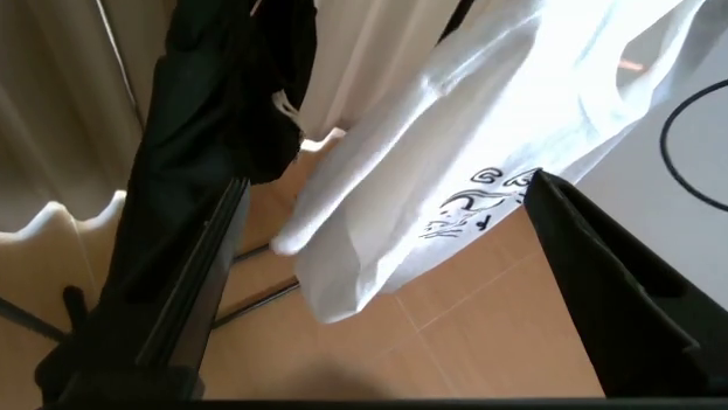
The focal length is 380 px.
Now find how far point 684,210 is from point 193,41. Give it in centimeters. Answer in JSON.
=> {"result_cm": 140.4}
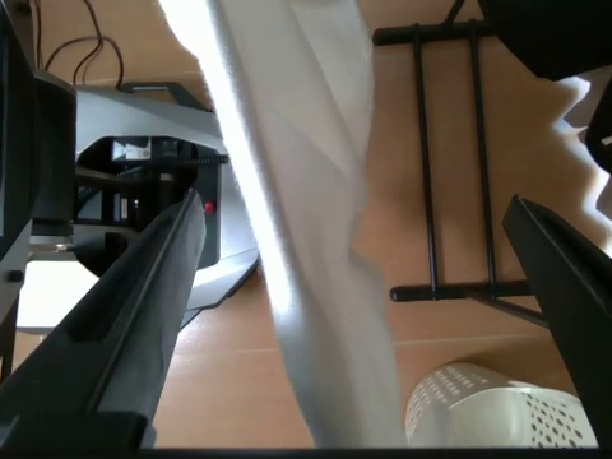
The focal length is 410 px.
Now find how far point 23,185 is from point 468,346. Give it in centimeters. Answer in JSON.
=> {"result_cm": 107.7}
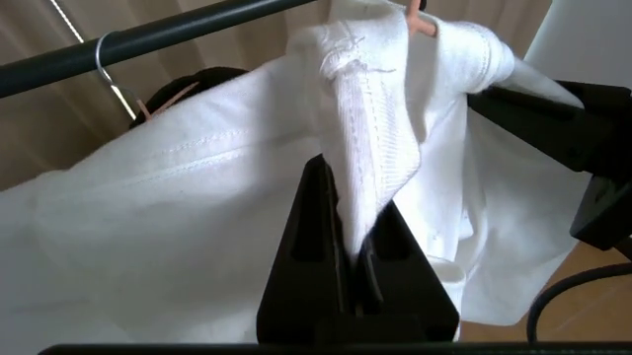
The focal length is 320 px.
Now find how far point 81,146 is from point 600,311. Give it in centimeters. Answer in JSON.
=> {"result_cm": 166.9}
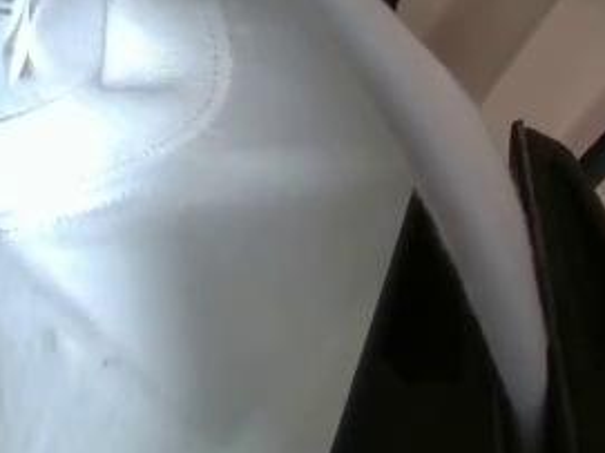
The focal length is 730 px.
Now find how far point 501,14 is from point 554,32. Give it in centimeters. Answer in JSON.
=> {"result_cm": 6.0}
